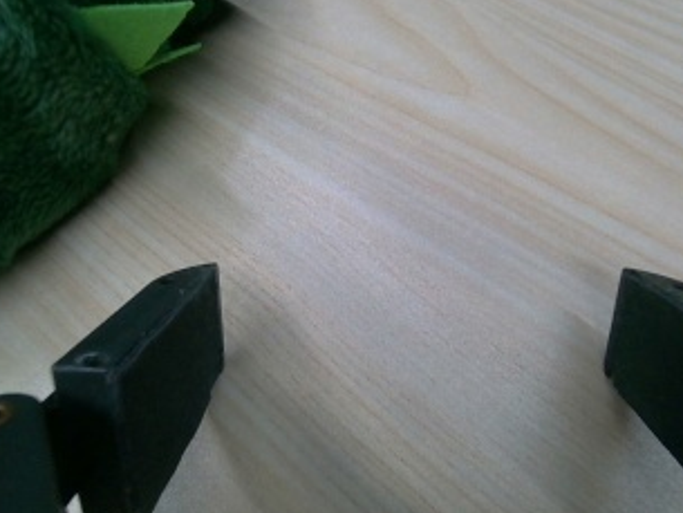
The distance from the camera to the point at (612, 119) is 129 mm.
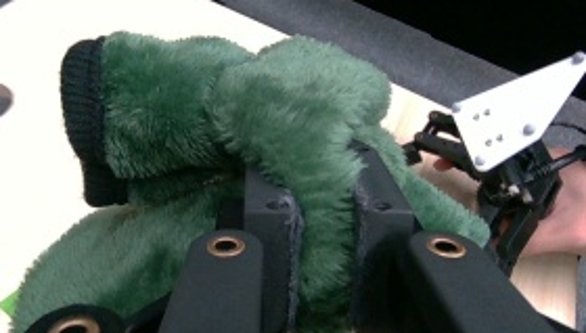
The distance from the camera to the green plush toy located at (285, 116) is 91 mm.
